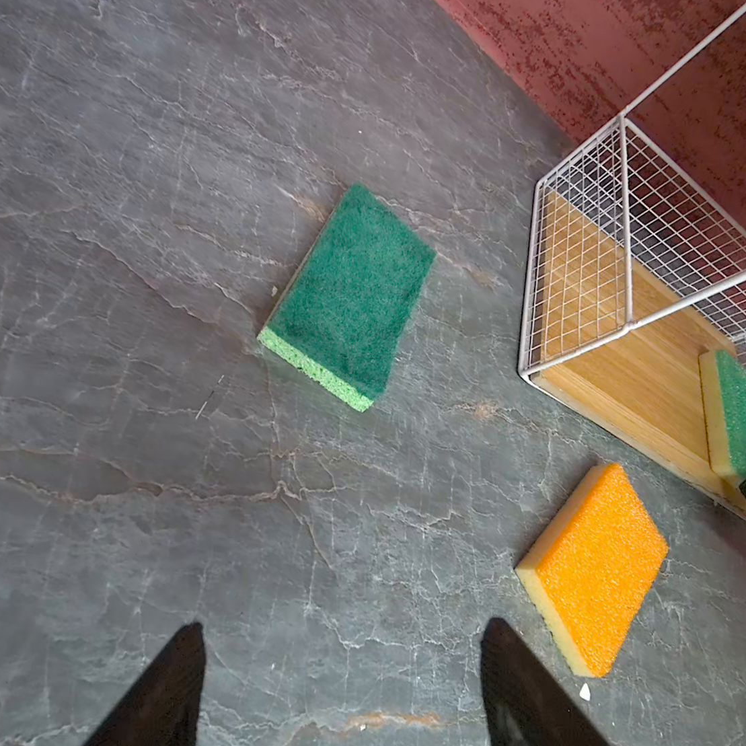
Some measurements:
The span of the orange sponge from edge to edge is 3.1 inches.
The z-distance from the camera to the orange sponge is 11.0 inches.
